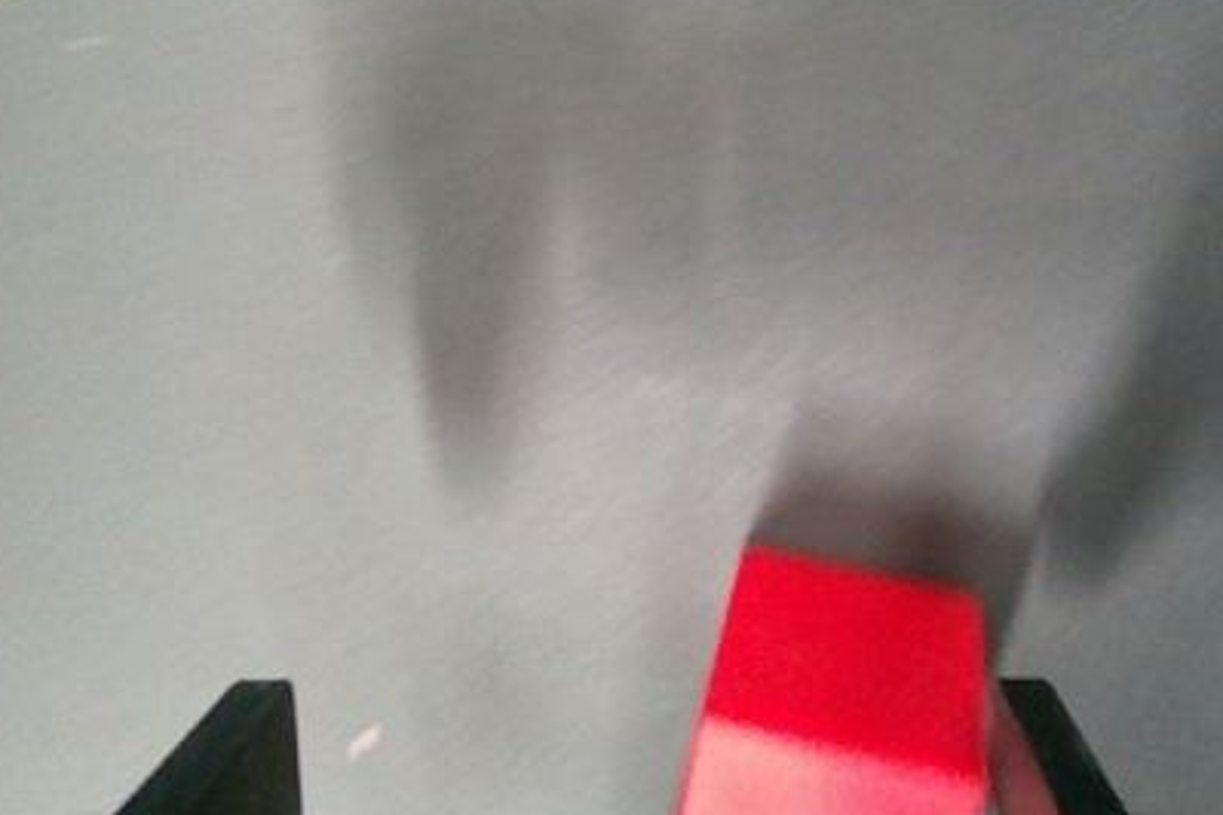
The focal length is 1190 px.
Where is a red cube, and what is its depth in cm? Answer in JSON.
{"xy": [838, 761], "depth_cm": 13.6}
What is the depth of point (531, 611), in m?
0.181
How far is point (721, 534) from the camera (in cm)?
17.1
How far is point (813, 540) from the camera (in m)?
0.169
